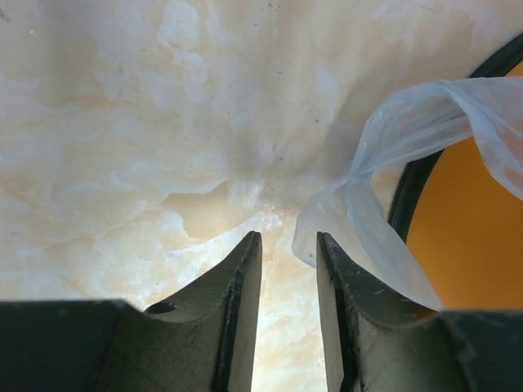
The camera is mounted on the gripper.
In this image, how far are the gripper's fingertips from the bin located at (508, 237) in centimeters?
9.4
